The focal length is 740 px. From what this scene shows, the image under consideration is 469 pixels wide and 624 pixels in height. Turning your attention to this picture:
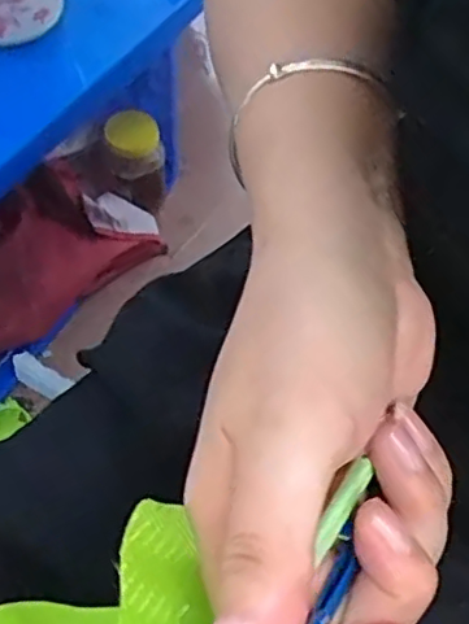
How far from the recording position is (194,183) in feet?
3.552

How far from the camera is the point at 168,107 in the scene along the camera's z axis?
0.994m

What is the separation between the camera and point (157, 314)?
0.428 meters

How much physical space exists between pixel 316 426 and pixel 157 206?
91.6cm

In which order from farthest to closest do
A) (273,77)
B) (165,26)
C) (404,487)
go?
(165,26), (273,77), (404,487)

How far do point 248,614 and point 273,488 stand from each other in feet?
0.088

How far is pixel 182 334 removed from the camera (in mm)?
409

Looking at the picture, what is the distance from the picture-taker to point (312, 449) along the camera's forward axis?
165mm

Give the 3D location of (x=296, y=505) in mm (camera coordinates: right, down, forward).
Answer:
(14, 43, 161)

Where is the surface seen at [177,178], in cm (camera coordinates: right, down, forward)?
(-8.2, -19.0, 106.6)

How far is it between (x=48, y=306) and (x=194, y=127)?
36.5cm

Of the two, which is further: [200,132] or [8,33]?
[200,132]

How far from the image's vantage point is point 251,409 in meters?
0.173

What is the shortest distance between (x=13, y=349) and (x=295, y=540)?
0.848 meters

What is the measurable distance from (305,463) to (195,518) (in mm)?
44

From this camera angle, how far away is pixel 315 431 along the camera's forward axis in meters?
0.167

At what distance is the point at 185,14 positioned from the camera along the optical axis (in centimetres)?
67.1

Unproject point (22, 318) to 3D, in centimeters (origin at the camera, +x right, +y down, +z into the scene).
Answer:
(-27.2, 0.9, 94.5)

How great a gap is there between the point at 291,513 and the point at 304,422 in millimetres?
20

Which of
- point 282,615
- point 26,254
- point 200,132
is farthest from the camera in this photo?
point 200,132

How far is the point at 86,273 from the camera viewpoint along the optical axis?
39.00 inches

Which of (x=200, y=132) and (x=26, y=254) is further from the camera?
(x=200, y=132)

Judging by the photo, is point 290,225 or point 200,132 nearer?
point 290,225
